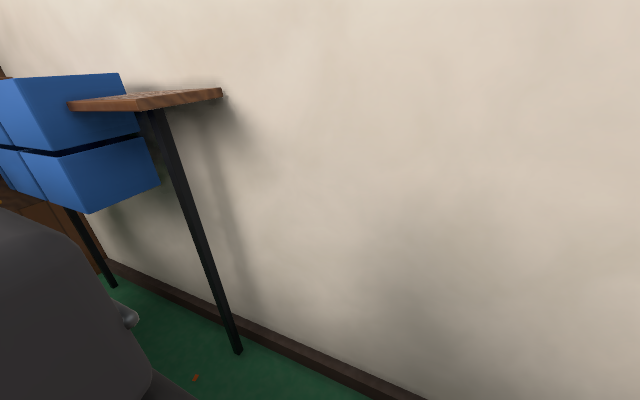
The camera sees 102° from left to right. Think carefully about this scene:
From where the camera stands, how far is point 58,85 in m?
0.769

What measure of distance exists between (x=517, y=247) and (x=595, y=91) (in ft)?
1.185

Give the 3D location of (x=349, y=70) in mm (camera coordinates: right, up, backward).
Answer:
(73, 320, -647)

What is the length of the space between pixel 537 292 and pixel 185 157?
4.169 feet

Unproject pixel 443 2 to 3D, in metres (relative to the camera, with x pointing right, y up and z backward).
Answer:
(0.242, 0.387, -0.512)

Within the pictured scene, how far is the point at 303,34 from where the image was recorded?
0.659 meters

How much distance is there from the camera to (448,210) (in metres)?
0.689

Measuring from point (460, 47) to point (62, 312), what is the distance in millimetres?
708

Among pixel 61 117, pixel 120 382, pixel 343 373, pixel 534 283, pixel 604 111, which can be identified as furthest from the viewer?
pixel 343 373

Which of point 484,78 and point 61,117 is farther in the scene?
point 61,117

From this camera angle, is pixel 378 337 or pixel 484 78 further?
pixel 378 337

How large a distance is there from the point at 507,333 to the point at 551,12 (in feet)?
2.620

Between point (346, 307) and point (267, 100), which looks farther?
point (346, 307)

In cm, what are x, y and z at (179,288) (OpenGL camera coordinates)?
(-93.3, -58.7, -173.8)

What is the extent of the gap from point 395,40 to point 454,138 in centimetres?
25.6

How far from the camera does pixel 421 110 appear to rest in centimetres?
61.4

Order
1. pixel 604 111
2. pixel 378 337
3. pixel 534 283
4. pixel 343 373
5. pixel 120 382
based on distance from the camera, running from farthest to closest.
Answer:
pixel 343 373, pixel 378 337, pixel 534 283, pixel 604 111, pixel 120 382

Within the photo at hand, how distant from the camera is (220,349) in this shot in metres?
1.434

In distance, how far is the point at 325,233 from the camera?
0.924m

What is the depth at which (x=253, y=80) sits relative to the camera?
30.85 inches

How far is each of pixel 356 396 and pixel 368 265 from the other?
0.719 metres

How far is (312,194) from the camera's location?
87.3cm

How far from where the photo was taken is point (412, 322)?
3.026ft
